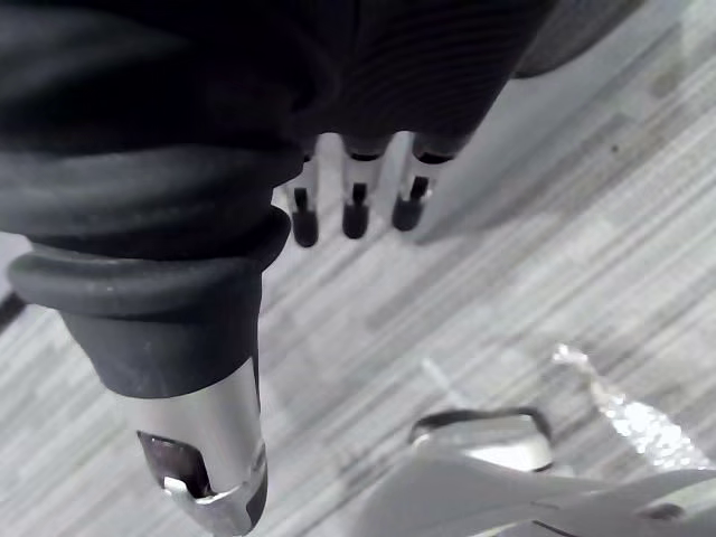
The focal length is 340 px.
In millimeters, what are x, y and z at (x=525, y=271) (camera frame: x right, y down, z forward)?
(243, -14, 465)

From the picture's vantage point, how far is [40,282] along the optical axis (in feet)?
0.16

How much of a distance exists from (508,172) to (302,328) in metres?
0.39

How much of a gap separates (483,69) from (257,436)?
9.6cm

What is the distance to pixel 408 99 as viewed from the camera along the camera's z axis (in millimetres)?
73

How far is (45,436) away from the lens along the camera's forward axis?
65.2cm

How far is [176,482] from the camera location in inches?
2.53

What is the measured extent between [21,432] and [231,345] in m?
0.94

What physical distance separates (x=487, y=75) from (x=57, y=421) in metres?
0.89

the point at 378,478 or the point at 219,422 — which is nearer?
the point at 219,422

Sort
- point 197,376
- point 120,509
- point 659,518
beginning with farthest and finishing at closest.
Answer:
point 120,509
point 659,518
point 197,376

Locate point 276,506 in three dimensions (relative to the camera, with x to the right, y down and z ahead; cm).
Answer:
(-10.7, 33.2, 49.7)

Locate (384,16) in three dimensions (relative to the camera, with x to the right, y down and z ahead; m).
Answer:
(0.006, -0.042, 0.054)

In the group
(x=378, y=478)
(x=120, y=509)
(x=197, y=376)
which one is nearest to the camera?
(x=197, y=376)

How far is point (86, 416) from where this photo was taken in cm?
63.1

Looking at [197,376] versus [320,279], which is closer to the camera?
[197,376]

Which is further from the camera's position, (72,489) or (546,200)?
(72,489)

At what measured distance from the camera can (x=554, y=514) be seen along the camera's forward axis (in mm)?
202

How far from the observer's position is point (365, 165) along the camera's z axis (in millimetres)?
119

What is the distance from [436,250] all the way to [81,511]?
0.77 m

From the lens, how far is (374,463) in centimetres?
46.3

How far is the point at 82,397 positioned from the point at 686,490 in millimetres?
851

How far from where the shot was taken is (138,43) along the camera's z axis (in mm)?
37
